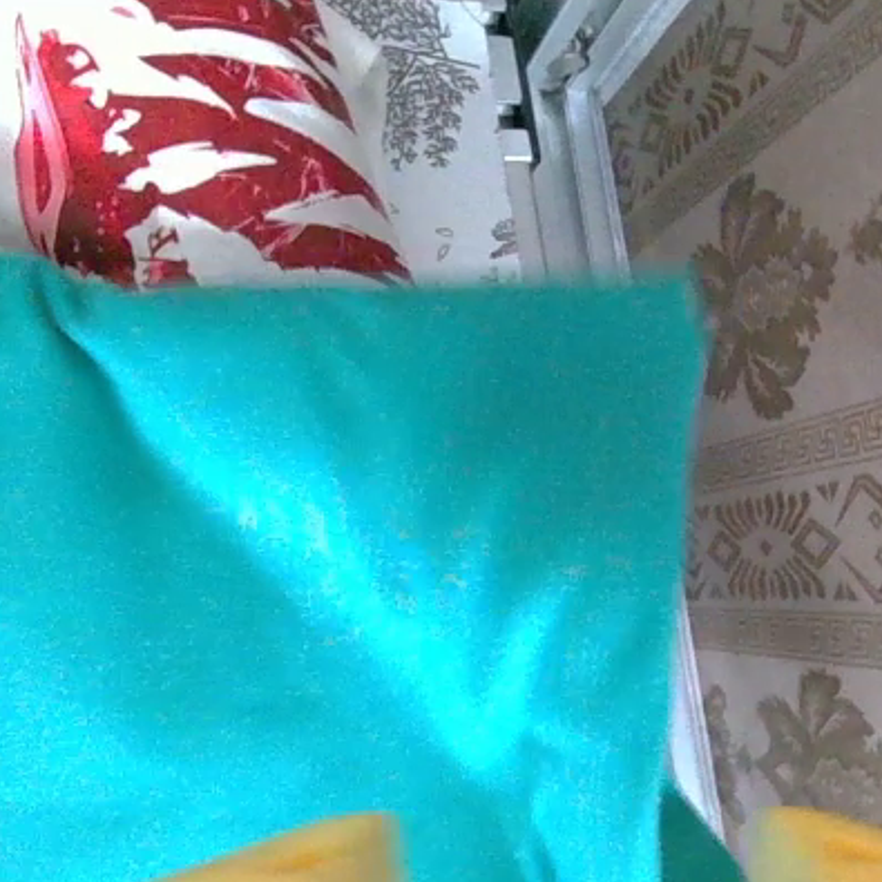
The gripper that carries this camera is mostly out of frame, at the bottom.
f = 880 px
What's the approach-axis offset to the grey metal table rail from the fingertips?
24.3 cm
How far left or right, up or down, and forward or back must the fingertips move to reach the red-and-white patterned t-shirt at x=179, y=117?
left by 7.4 cm; up by 7.2 cm; forward by 11.3 cm
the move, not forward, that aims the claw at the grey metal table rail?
left by 0.1 cm; up by 7.1 cm
